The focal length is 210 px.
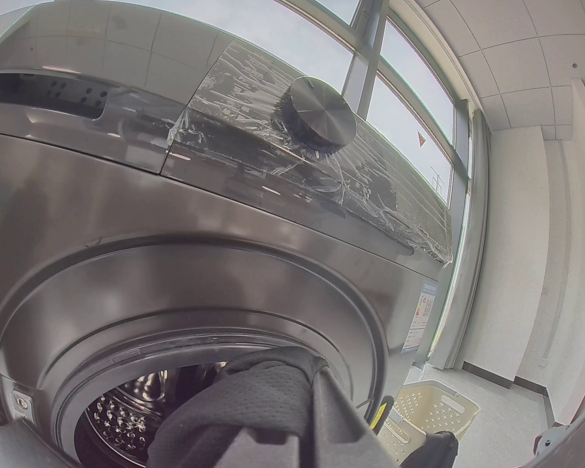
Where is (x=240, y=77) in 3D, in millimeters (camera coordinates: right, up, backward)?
(-34, 102, -116)

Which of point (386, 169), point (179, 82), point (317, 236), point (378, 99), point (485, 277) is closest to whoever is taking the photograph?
point (179, 82)

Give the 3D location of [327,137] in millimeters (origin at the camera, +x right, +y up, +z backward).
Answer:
(22, 64, -130)

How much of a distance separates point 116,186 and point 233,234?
0.236ft

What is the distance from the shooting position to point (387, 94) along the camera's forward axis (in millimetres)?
1208

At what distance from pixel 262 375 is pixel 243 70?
0.17 m

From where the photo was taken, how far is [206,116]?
103 mm

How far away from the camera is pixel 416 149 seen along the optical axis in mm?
1390

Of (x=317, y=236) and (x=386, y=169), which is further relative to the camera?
(x=386, y=169)

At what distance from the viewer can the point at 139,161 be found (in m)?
0.09

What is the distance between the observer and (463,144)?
1801 millimetres

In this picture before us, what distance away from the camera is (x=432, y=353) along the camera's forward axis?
4.941ft

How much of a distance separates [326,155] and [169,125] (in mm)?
102

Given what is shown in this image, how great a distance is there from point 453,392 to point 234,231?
0.96 m

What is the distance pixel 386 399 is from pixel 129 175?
39.8cm

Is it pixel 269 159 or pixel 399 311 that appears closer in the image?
pixel 269 159

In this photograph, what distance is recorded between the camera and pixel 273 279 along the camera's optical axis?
0.478 ft

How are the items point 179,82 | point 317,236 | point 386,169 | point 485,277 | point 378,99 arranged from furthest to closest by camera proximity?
point 485,277 → point 378,99 → point 386,169 → point 317,236 → point 179,82

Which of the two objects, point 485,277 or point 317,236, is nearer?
point 317,236

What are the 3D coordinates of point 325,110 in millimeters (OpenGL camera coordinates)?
(22, 87, -134)

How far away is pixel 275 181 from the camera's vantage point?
0.13m

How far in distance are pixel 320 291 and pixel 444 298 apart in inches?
78.01

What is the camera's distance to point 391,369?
0.755ft
